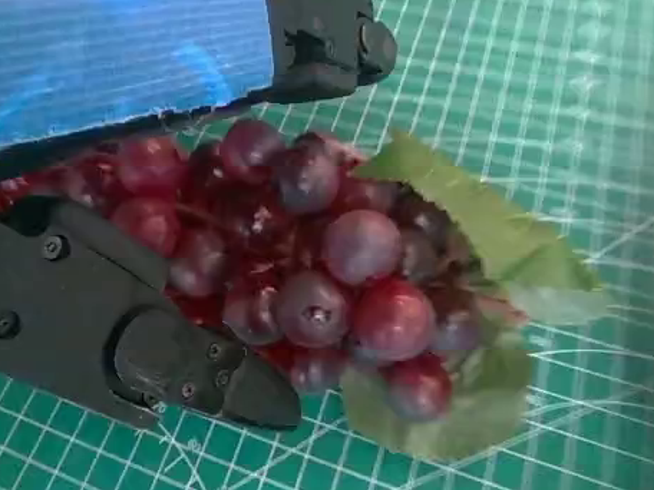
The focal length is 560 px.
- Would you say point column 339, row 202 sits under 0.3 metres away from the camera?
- yes
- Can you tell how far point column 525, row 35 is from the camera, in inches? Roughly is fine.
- 10 inches.
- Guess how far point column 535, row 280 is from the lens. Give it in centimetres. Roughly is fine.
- Maybe 14 centimetres.
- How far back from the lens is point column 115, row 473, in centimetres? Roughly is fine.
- 17 centimetres.
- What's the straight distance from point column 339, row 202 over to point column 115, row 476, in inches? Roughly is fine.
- About 4 inches.
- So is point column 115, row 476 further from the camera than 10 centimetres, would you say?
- yes
